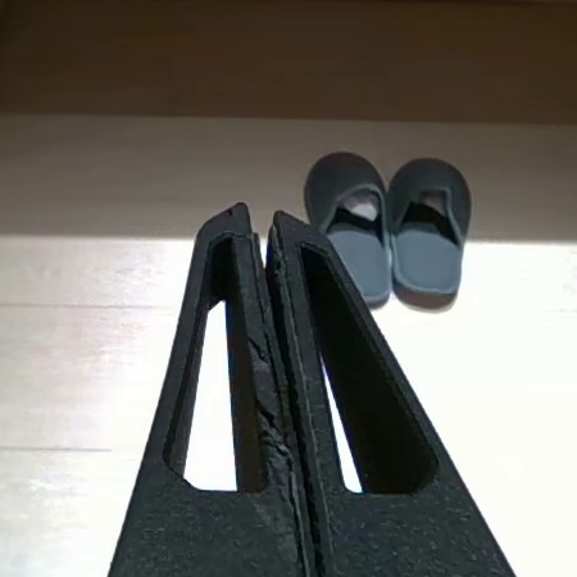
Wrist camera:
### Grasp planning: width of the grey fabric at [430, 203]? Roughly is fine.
approx. 10 centimetres

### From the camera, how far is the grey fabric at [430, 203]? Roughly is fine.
approx. 108 centimetres

